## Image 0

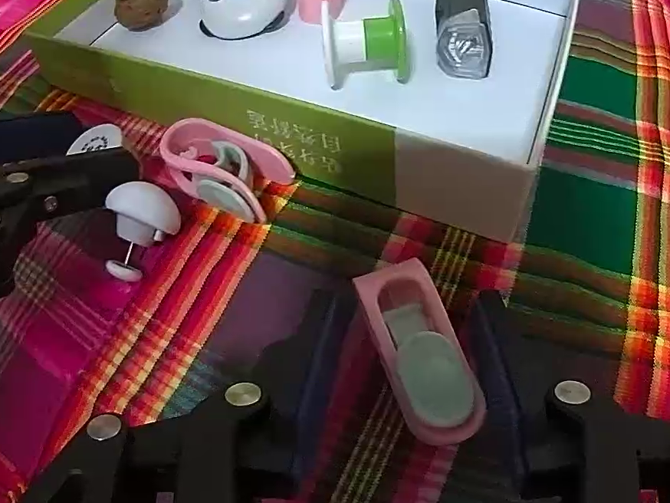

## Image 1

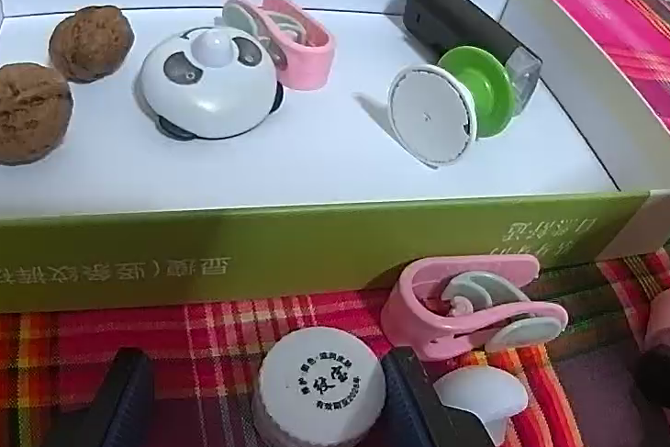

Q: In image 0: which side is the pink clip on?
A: right
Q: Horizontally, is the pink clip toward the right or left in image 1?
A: right
